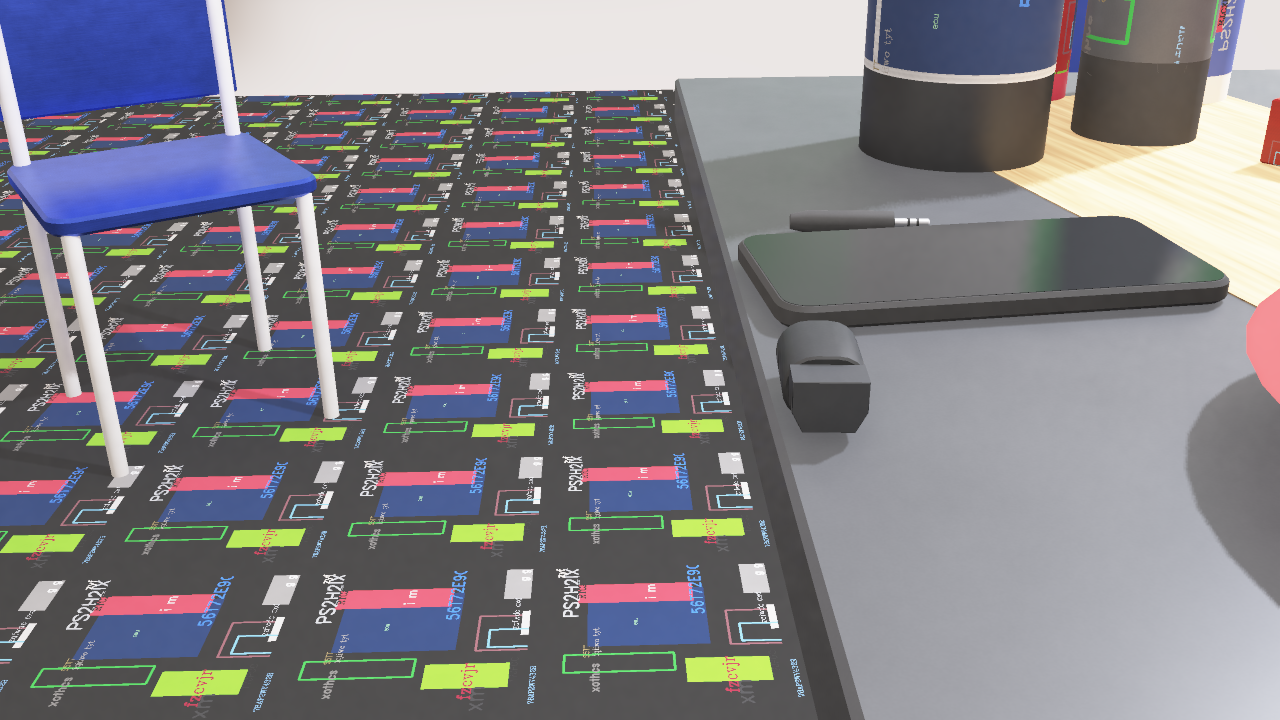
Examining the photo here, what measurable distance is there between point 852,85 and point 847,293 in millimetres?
369

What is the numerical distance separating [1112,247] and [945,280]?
7.4 centimetres

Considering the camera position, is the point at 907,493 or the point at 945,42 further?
the point at 945,42

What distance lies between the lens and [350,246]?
316.8 cm

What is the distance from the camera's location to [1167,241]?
1.438 ft

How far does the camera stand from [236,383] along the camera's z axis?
2.415 m

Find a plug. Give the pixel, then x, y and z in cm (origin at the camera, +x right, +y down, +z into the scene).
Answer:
(823, 377), at (4.8, 0.5, 31.8)

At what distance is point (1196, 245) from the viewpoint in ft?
1.506

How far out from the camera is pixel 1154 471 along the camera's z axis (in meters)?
0.305

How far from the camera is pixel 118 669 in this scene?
161.2 cm

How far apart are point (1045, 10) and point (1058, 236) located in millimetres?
141

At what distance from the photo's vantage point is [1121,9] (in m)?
0.574

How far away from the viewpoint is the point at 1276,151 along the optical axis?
556mm

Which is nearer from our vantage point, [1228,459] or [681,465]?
[1228,459]

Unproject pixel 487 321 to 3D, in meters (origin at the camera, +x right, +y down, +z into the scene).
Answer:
(-0.338, -0.085, 2.697)

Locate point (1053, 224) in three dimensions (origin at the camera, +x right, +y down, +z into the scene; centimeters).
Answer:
(15.5, -5.1, 45.7)

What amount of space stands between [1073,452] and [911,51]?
27.9cm

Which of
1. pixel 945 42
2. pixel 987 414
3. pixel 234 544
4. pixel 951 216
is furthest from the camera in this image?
pixel 234 544
